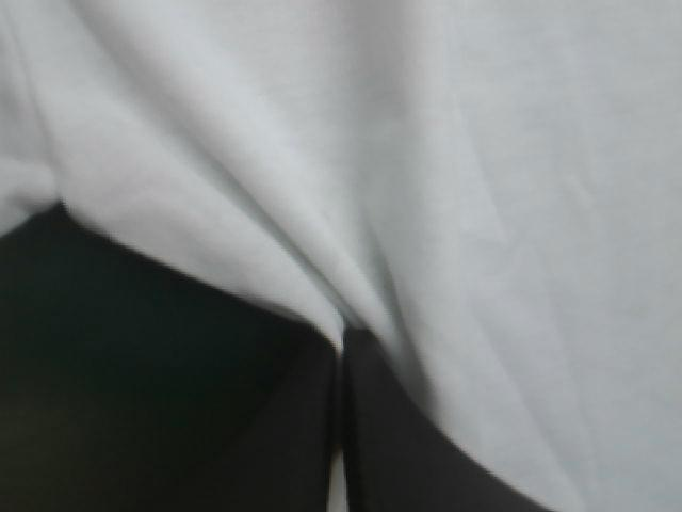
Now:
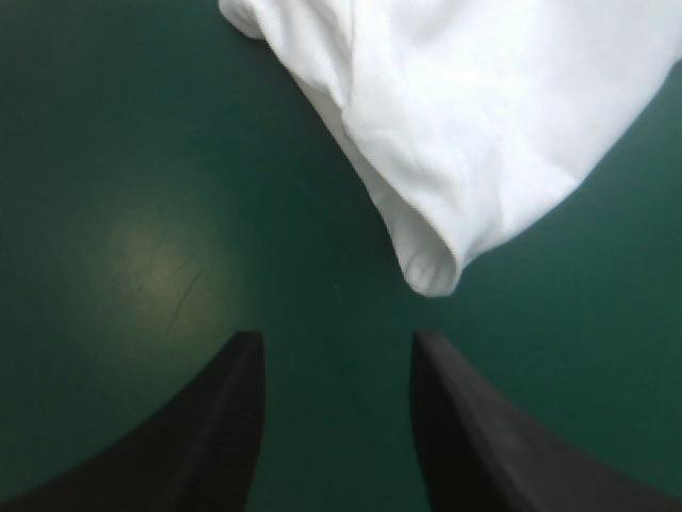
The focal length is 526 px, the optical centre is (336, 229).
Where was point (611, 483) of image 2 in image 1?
on the gripper
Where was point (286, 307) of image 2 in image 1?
out of view
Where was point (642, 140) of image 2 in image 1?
out of view
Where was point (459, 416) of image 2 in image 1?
on the gripper
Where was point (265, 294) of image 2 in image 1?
out of view
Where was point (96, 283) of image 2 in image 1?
out of view
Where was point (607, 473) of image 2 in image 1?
on the gripper
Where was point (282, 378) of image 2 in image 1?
out of view
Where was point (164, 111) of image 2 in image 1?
out of view
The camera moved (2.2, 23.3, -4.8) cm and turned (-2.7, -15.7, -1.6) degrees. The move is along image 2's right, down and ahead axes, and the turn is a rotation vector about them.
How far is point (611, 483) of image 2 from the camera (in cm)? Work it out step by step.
Same point in image 1: it moves with the camera, so can't triangulate
Depth ~ 6.4 cm
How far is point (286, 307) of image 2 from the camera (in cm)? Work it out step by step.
Same point in image 1: out of view, so can't triangulate
Depth ~ 22.2 cm
